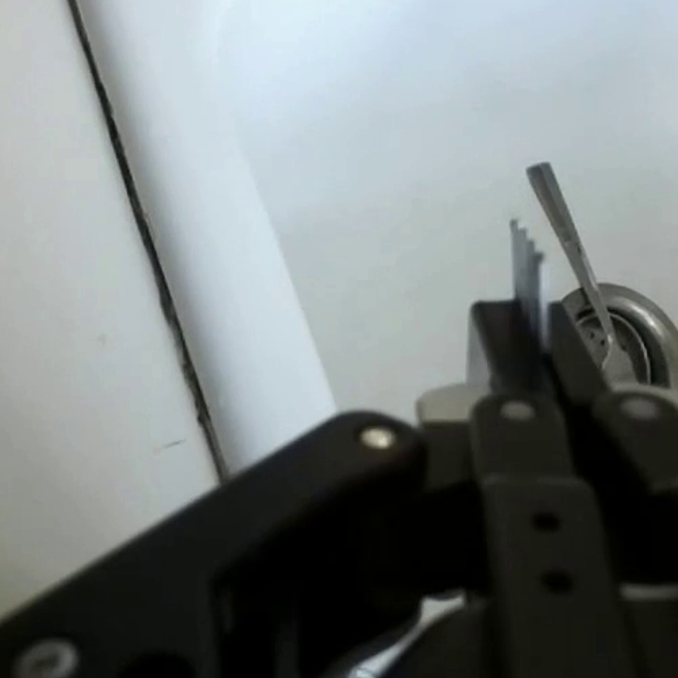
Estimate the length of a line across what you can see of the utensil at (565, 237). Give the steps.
True size ~ 13.3 cm
Opposite edges: (536, 163), (612, 354)
Apparent size = sqrt((612 - 536)**2 + (354 - 163)**2) = 206 px
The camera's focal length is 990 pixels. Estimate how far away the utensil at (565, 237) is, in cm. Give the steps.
Depth = focal length * true size / apparent size = 990 * 13.3 / 206 = 63.9 cm
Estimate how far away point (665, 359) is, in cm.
64.6
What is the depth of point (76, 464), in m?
0.317
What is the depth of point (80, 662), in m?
0.086
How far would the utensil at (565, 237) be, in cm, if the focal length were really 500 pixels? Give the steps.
Depth = focal length * true size / apparent size = 500 * 13.3 / 206 = 32.3 cm
